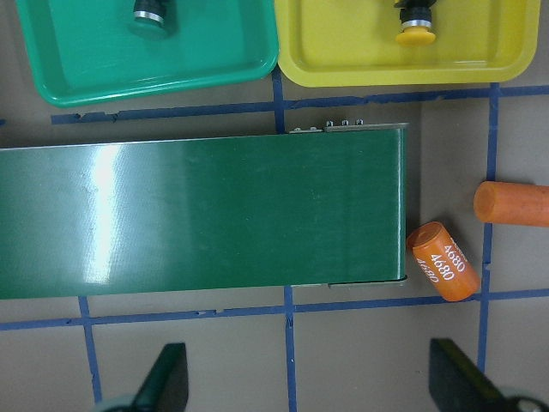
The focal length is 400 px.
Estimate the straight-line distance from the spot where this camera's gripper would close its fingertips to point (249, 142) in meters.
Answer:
0.244

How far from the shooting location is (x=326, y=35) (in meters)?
0.419

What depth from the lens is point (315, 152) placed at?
1.223 feet

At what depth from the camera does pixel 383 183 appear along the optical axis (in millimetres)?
379

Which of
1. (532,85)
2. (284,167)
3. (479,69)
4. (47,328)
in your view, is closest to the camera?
(284,167)

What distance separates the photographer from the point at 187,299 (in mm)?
477

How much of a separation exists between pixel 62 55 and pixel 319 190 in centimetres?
30.6

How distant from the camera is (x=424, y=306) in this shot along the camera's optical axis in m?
0.483

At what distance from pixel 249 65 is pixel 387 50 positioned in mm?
148

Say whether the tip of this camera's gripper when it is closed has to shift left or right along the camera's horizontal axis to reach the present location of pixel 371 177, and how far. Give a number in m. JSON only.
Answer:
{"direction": "right", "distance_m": 0.079}

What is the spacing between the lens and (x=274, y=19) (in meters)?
0.386

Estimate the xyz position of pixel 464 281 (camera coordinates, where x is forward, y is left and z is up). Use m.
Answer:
(0.432, -0.204, -0.081)

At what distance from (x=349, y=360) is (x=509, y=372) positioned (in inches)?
8.07

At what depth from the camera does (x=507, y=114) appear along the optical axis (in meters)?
0.439

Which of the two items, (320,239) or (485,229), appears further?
(485,229)

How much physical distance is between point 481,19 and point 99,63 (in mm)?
404

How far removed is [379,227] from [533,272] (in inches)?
9.25

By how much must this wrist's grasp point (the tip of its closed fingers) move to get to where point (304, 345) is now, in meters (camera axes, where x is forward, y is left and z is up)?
(0.330, -0.023, -0.114)

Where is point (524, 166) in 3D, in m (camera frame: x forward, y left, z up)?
(0.452, -0.282, 0.045)

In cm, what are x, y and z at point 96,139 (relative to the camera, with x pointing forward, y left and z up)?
(44.0, 19.8, 7.3)

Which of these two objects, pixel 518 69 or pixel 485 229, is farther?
pixel 485 229

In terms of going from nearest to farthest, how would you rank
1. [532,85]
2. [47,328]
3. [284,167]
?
[284,167], [532,85], [47,328]

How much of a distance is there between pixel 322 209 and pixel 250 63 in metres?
0.167

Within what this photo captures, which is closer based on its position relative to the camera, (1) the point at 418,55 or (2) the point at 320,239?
(2) the point at 320,239

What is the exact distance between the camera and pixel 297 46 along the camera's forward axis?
0.415m

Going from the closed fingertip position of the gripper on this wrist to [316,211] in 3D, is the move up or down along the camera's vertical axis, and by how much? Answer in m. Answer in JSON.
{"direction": "up", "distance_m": 0.052}

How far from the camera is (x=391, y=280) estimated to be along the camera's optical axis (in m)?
0.398
